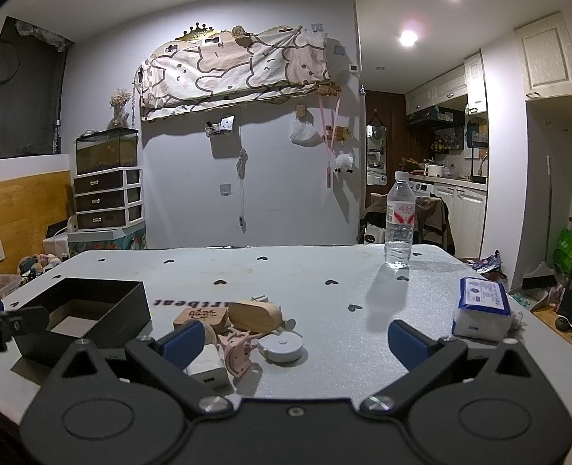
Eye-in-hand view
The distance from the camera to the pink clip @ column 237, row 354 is 31 centimetres.
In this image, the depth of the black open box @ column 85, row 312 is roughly 42 centimetres.
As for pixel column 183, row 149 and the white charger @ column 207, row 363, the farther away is pixel column 183, row 149.
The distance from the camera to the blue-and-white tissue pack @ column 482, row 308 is 31 centimetres.
